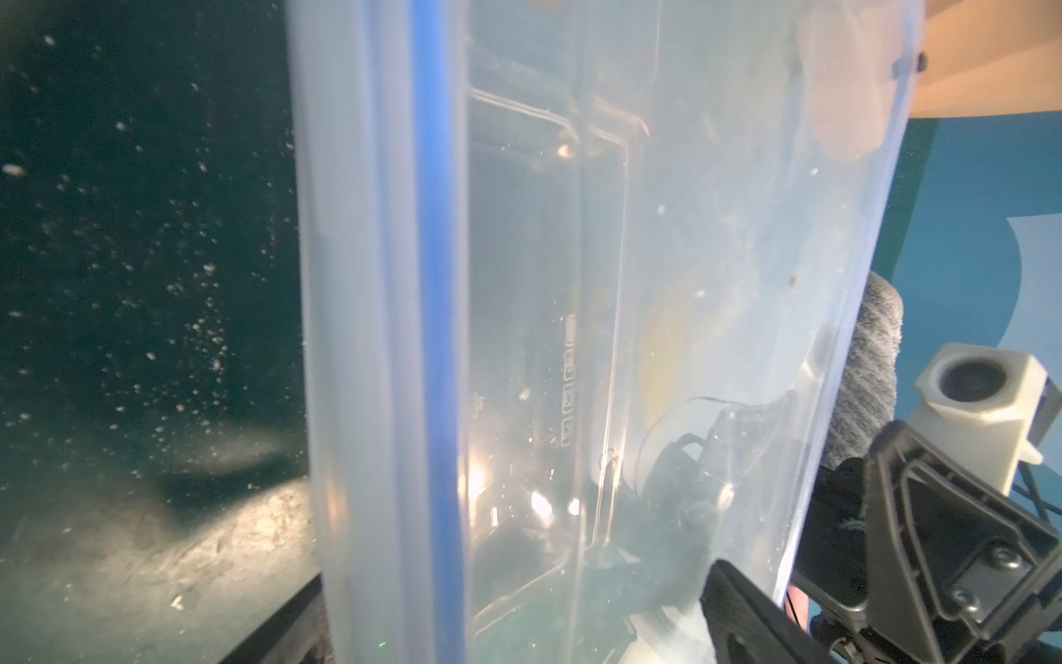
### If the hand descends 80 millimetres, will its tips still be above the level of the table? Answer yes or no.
No

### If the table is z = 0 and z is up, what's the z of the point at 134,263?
0 millimetres

